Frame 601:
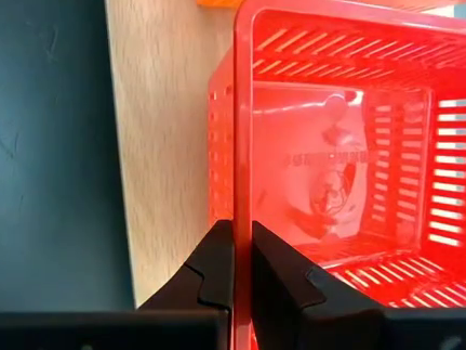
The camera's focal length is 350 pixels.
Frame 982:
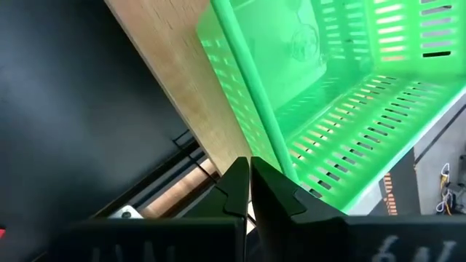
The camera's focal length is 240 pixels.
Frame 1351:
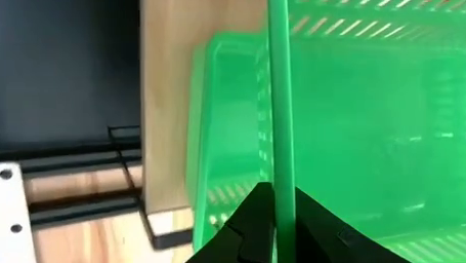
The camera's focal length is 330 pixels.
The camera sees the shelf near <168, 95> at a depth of 19.4 cm.
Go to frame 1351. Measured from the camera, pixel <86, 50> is 29.9 cm away.
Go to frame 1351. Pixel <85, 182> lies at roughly 32.7 cm from the camera.
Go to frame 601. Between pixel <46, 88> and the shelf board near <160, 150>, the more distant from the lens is pixel <46, 88>.
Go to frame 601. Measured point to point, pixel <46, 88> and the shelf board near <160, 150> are 16.6 cm apart.
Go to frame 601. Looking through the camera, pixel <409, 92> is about 21.2 cm away.
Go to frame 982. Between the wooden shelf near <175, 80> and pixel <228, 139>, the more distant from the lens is pixel <228, 139>.
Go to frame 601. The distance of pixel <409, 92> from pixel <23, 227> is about 28.1 cm.
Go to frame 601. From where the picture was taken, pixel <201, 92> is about 15.4 cm away.
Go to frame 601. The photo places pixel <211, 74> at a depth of 15.5 cm.
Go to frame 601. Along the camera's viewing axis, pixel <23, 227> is 25.6 cm out.
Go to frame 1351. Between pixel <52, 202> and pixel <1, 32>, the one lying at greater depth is pixel <52, 202>.
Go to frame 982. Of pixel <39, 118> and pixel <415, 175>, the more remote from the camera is pixel <415, 175>.
